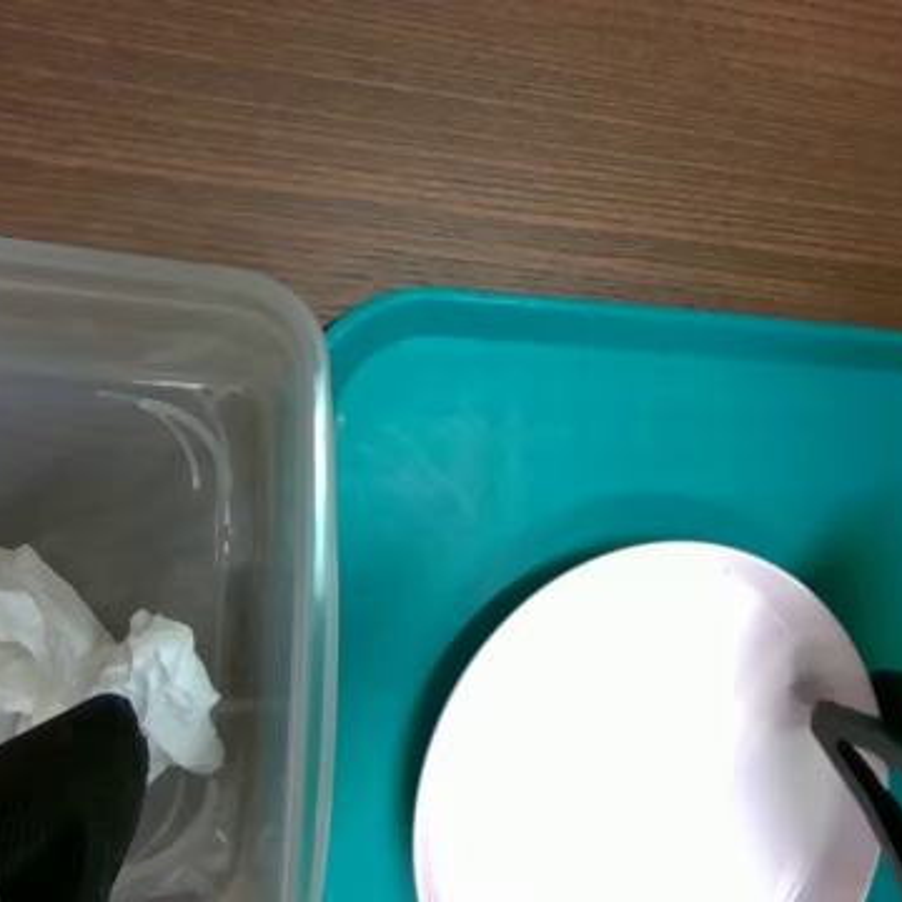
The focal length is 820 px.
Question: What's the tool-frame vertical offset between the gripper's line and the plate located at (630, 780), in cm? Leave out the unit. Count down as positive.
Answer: 17.1

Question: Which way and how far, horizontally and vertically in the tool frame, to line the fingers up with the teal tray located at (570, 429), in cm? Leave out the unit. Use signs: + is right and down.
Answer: 1.3, 5.4

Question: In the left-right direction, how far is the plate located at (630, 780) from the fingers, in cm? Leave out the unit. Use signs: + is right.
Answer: 3.6

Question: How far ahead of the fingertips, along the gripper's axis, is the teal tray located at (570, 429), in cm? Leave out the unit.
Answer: 20.7

